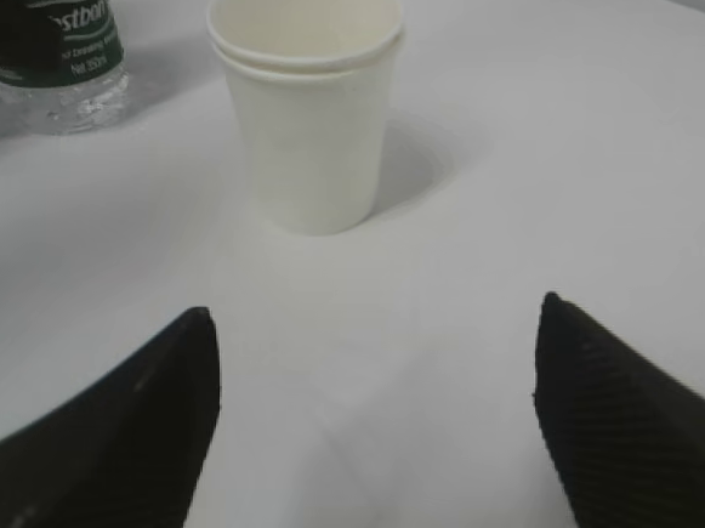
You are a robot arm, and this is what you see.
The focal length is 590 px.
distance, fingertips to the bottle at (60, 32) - 23 cm
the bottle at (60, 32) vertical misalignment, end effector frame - 4 cm up
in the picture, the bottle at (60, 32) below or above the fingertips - above
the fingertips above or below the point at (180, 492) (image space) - above
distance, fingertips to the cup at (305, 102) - 10 cm
